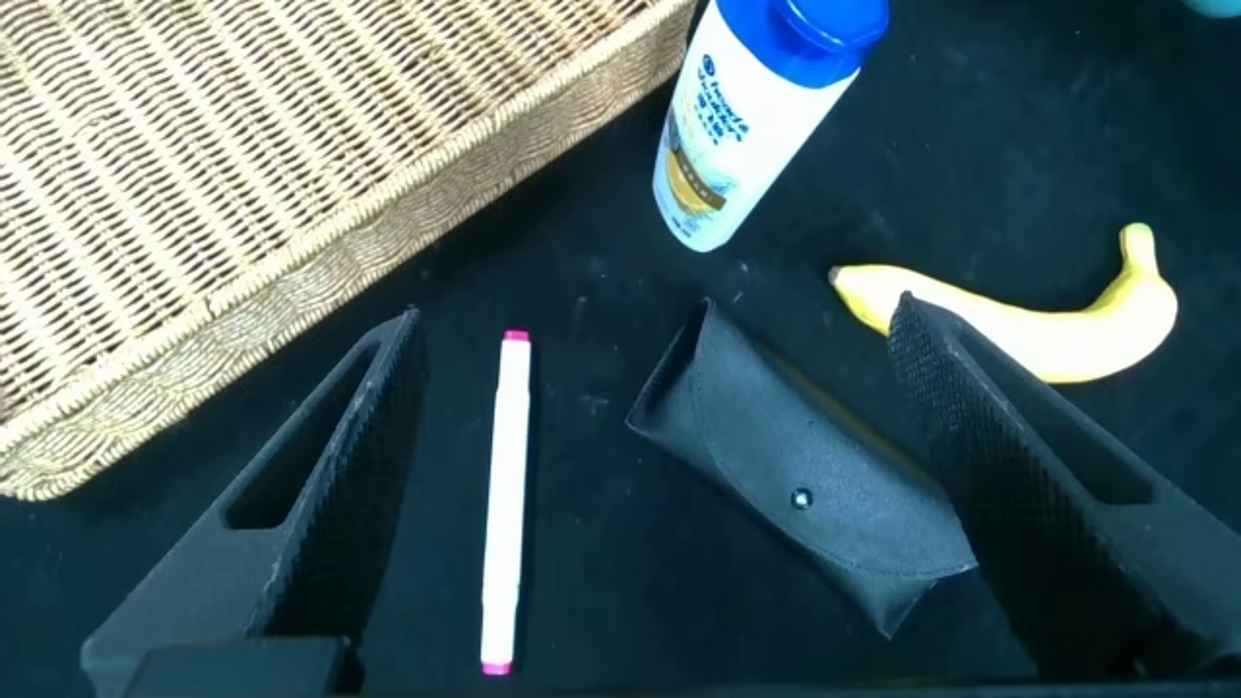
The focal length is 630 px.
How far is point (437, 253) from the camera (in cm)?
31.5
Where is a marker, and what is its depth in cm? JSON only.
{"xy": [507, 493], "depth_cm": 28.7}
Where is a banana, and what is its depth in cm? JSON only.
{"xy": [1079, 346], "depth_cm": 30.3}
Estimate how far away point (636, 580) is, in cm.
29.2
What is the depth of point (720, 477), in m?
0.28
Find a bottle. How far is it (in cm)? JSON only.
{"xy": [778, 49], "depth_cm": 18.1}
